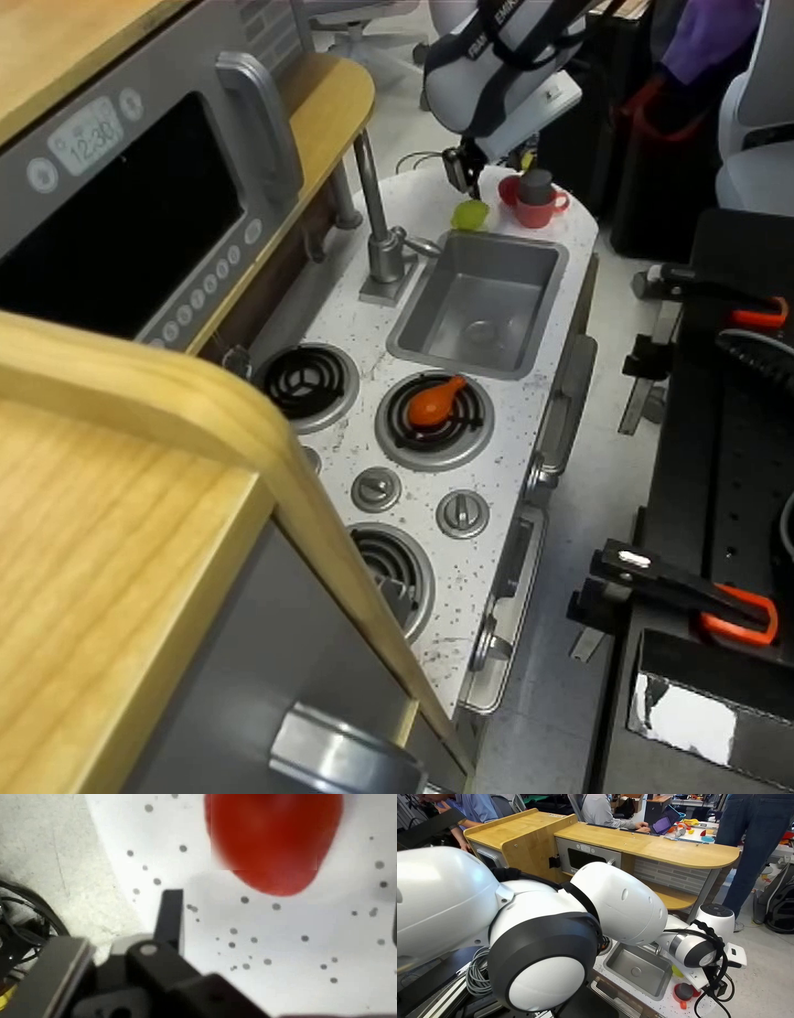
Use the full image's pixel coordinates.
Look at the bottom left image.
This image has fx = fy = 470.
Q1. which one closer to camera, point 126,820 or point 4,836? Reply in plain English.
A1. Closer: point 126,820

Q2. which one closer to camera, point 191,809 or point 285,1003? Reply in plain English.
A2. Closer: point 191,809

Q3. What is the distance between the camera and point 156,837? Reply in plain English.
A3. Looks like 17.9 cm.

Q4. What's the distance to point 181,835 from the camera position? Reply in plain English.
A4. Depth: 17.6 cm.

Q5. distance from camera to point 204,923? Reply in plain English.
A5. Approximately 19.6 cm.

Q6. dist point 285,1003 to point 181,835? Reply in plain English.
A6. Approximately 8.8 cm.

